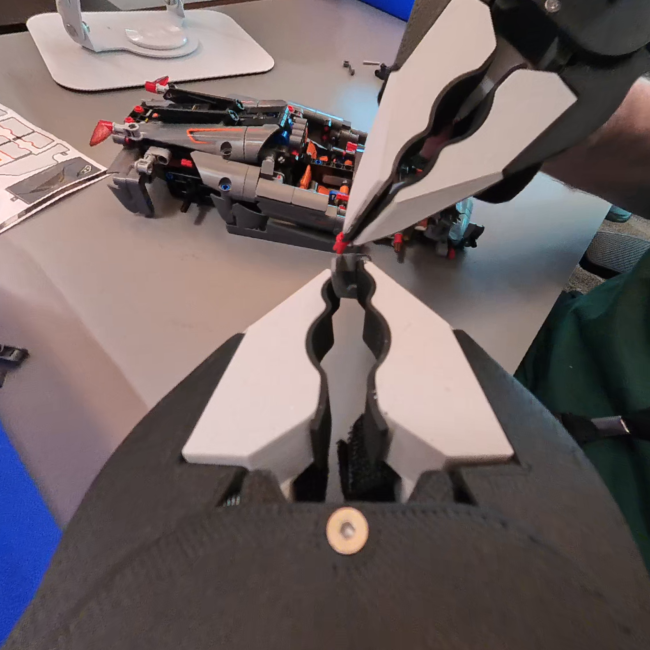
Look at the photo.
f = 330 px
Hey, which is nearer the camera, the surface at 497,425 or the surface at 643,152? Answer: Looking at the surface at 497,425 and the surface at 643,152, what sits nearer the lens is the surface at 497,425.
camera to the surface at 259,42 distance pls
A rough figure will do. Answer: The depth at the surface at 259,42 is 16 inches.
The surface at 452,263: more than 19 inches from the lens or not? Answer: no
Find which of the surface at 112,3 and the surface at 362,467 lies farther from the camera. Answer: When the surface at 112,3 and the surface at 362,467 are compared by camera distance, the farther is the surface at 112,3.
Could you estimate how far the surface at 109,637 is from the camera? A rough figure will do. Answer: Relative to the camera, the surface at 109,637 sits at a depth of 2 inches.
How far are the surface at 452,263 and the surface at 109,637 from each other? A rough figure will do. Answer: In the real scene, the surface at 452,263 and the surface at 109,637 are separated by 11 inches, point to point.
